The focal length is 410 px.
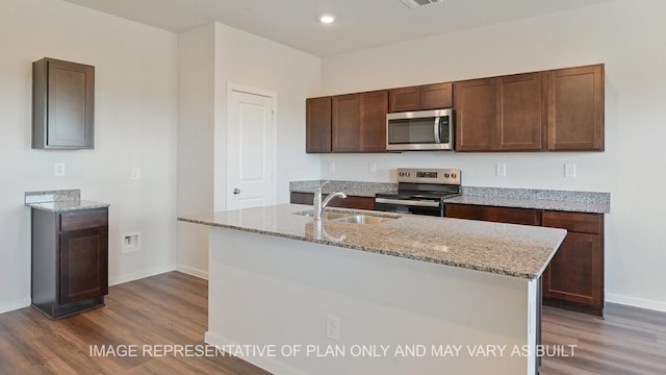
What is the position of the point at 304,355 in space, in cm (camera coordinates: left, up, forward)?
(16, -93, 228)

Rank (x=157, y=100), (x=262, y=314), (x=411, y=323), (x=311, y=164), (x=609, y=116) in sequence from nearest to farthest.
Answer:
(x=411, y=323) → (x=262, y=314) → (x=609, y=116) → (x=157, y=100) → (x=311, y=164)

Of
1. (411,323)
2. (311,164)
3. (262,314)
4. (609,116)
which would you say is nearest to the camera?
(411,323)

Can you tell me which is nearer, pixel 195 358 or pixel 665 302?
pixel 195 358

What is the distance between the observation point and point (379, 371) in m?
2.00

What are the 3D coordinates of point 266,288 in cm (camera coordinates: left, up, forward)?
(39, -60, 245)

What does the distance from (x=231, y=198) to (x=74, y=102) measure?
1.64 m

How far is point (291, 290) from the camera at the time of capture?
2.33 m

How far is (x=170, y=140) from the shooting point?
4496 mm

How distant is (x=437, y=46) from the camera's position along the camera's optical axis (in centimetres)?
457

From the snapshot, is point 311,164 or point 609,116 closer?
point 609,116

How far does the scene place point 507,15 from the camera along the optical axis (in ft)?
12.9

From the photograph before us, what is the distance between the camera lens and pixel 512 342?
1.62 m

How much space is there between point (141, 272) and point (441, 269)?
3560 mm

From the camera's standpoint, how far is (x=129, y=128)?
415 centimetres

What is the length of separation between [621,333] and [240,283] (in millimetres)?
2725

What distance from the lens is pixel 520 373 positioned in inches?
63.0

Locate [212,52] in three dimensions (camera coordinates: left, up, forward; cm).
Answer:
(120, 135, 414)

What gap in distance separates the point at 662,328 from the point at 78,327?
14.2ft

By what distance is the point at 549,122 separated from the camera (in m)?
3.58

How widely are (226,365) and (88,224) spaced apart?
1.75m

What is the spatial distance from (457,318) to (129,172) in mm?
3604

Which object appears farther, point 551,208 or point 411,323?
point 551,208
